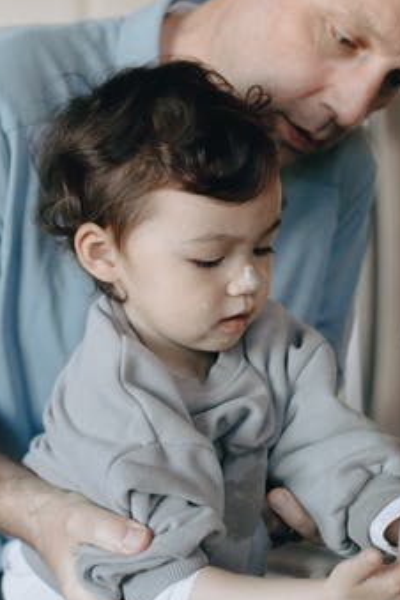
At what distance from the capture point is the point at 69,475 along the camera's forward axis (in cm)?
105

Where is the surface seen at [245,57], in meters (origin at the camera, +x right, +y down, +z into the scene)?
(0.04, -0.22, 1.27)

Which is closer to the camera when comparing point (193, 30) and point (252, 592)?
point (252, 592)

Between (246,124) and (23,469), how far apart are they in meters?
0.32

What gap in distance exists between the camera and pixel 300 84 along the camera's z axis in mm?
1239

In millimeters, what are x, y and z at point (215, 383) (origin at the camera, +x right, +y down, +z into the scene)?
(12, 67, 1110)

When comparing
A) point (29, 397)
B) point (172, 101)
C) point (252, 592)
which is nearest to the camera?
point (252, 592)

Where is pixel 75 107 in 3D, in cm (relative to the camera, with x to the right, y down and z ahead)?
(-10, -16, 118)

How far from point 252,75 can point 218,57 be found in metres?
0.06

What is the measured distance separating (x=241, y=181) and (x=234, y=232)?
4 centimetres

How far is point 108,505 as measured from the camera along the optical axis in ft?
3.31

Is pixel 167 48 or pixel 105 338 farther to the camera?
pixel 167 48

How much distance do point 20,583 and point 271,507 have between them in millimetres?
217

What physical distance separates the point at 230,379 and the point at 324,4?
0.34 m

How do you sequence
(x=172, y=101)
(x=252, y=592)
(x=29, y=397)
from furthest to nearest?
1. (x=29, y=397)
2. (x=172, y=101)
3. (x=252, y=592)

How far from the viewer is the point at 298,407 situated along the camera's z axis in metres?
1.15

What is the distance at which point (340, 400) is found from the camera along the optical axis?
1155 mm

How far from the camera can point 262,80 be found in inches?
49.5

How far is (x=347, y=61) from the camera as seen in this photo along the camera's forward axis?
1.22 meters

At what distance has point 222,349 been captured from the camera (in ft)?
3.65

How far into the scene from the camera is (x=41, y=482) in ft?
3.52

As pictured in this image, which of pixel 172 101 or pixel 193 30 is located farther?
pixel 193 30

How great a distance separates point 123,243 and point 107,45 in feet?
1.10
